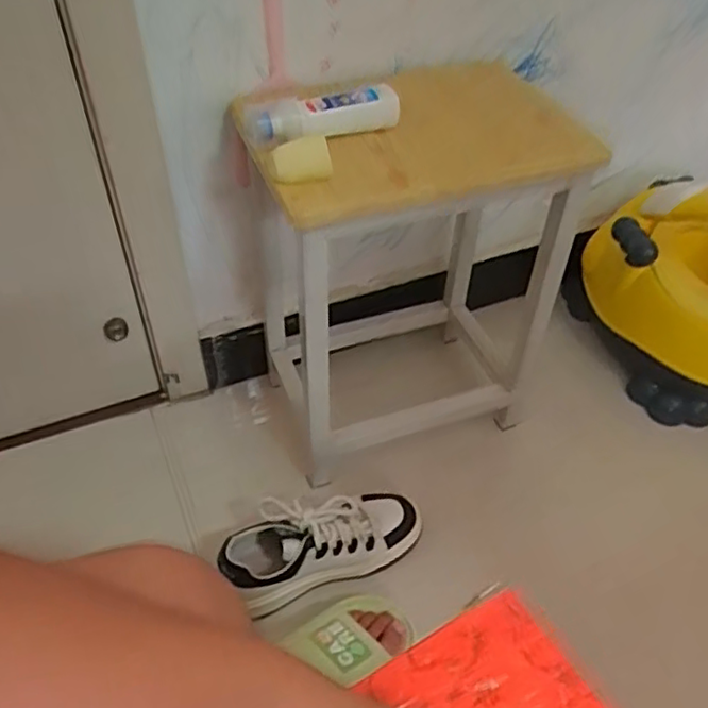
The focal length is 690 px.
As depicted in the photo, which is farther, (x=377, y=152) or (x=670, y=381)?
(x=670, y=381)

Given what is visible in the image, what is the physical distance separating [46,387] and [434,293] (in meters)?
0.576

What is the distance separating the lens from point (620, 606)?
1009mm

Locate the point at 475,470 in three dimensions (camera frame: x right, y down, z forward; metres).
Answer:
(0.176, 0.168, 0.997)

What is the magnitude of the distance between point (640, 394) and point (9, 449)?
0.903 meters

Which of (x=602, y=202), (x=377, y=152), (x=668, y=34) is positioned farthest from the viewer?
(x=602, y=202)

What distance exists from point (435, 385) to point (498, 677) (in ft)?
2.645

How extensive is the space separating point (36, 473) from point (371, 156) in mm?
645

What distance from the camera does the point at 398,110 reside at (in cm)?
68.1

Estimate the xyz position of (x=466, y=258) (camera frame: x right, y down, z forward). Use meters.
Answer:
(0.158, -0.134, 0.973)

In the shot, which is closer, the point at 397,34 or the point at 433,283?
the point at 397,34

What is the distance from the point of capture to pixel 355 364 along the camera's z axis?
1.077 m

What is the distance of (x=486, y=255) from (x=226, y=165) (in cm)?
46.0

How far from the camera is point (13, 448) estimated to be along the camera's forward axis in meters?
0.968

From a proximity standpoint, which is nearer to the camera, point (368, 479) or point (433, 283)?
point (368, 479)

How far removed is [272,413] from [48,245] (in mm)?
382

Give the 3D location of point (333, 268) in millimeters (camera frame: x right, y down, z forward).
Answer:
(-28, -116, 934)

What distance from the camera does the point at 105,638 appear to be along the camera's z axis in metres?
0.245

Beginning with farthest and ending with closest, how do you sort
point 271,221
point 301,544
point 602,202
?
1. point 602,202
2. point 271,221
3. point 301,544

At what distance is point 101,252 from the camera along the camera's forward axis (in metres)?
0.838

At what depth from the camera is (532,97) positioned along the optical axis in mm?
705

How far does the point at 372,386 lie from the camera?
1111mm

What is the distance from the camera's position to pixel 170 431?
1024 millimetres
